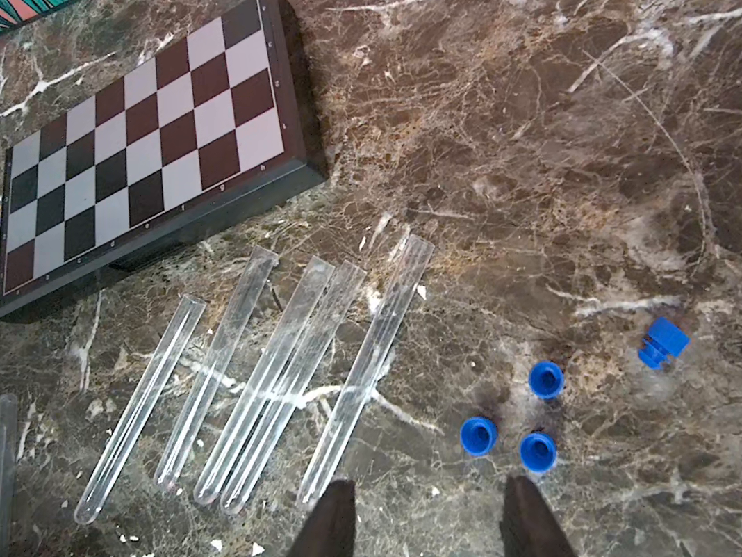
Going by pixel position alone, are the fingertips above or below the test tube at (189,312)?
below
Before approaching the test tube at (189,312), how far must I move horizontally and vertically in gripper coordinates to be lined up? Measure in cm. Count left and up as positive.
[+16.3, -10.1]
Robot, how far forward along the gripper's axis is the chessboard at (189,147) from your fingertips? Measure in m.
0.251
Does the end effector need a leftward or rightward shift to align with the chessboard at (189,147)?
left
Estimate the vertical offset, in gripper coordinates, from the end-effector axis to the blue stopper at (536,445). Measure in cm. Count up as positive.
-9.2
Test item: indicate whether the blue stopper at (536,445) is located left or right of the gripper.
right
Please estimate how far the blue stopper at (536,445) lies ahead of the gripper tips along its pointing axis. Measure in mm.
93
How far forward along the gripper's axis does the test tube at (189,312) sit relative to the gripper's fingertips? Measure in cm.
20.3
